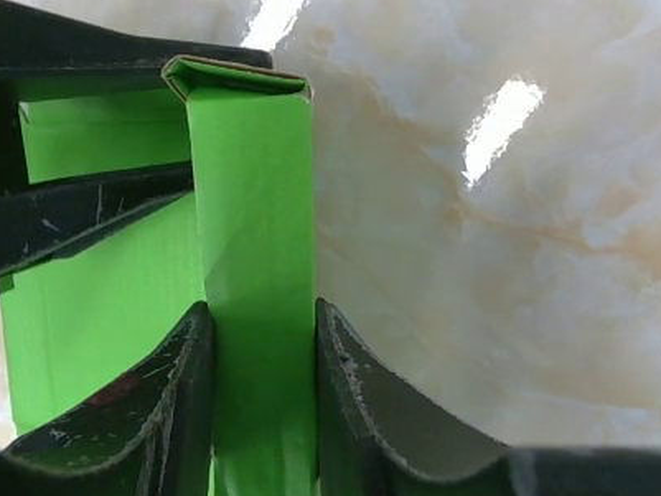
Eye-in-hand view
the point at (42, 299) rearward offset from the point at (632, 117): 5.6 centimetres.
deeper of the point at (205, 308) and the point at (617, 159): The point at (617, 159).
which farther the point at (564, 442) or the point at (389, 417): The point at (564, 442).
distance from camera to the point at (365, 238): 19.5 centimetres.
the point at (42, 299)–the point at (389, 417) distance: 17.0 centimetres.
